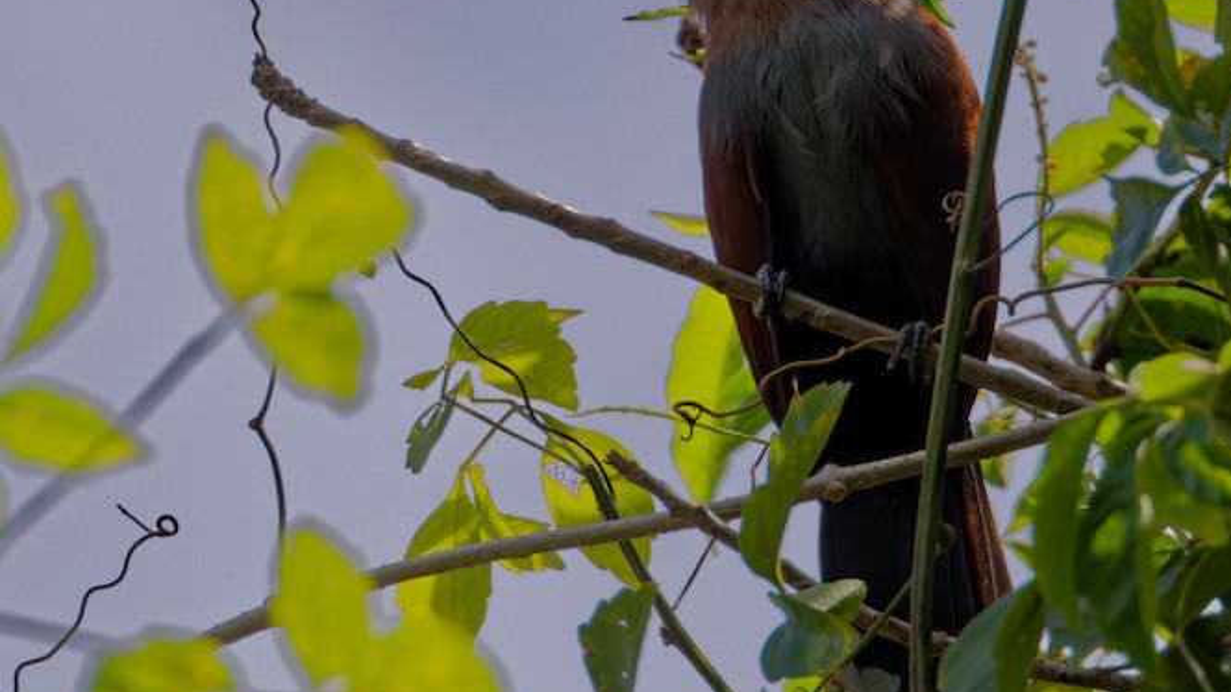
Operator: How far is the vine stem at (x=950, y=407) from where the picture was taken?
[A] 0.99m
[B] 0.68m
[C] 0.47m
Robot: A
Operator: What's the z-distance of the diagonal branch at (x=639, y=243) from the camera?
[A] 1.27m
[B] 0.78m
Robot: A
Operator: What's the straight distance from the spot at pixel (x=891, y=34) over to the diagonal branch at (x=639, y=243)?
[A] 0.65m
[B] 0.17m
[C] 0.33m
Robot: A
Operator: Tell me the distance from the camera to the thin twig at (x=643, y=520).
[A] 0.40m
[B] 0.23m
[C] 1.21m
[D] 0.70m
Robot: C
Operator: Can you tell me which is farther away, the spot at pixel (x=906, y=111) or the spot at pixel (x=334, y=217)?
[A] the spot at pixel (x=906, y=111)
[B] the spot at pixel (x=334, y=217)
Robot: A
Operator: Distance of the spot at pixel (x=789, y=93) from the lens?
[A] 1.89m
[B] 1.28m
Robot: A
